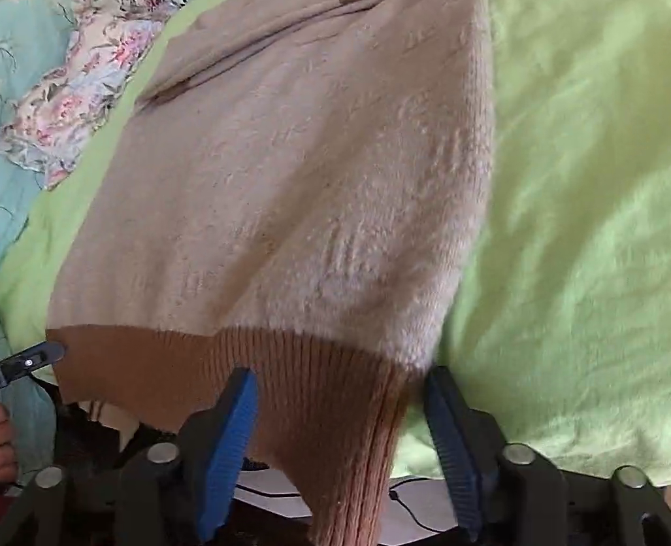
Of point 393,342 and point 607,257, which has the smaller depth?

point 607,257

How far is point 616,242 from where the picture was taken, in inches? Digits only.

3.3

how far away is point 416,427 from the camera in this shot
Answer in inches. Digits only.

4.3

